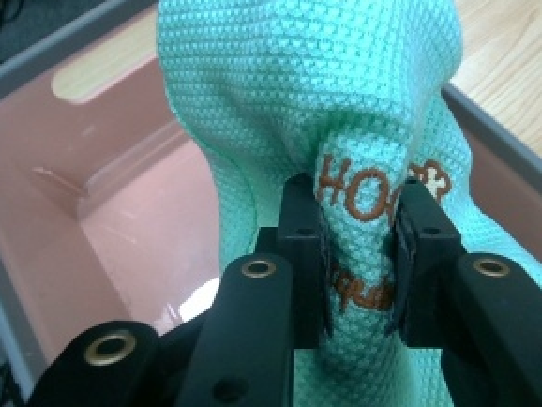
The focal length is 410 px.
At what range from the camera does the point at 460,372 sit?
0.068 metres

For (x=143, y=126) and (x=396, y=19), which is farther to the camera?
(x=143, y=126)

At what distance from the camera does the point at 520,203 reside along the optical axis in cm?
16.1

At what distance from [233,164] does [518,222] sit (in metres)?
0.128

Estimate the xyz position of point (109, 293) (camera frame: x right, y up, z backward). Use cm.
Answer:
(-9.2, -5.2, -24.7)

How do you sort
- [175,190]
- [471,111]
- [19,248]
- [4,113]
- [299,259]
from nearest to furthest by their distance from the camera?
1. [299,259]
2. [471,111]
3. [19,248]
4. [4,113]
5. [175,190]

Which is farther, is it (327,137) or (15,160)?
(15,160)

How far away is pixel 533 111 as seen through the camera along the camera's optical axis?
0.244 metres

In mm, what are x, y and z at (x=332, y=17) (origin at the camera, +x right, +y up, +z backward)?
(13, 38, -83)

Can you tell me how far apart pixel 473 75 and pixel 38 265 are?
278 millimetres

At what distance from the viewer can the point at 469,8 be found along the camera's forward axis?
0.287 metres

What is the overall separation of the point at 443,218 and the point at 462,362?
29 millimetres

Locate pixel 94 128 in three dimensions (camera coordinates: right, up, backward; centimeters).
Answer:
(-10.6, 4.6, -26.4)

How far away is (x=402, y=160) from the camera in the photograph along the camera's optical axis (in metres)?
0.083

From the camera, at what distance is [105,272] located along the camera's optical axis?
10.21 inches

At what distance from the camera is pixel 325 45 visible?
0.082m

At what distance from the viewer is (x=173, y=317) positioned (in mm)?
240

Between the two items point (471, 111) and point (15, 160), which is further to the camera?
point (15, 160)

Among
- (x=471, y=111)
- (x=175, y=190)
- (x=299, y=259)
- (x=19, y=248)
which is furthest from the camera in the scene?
(x=175, y=190)

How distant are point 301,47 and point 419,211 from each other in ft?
0.139

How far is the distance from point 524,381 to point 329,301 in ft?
0.145

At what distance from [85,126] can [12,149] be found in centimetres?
4.0

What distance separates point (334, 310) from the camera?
0.087 meters
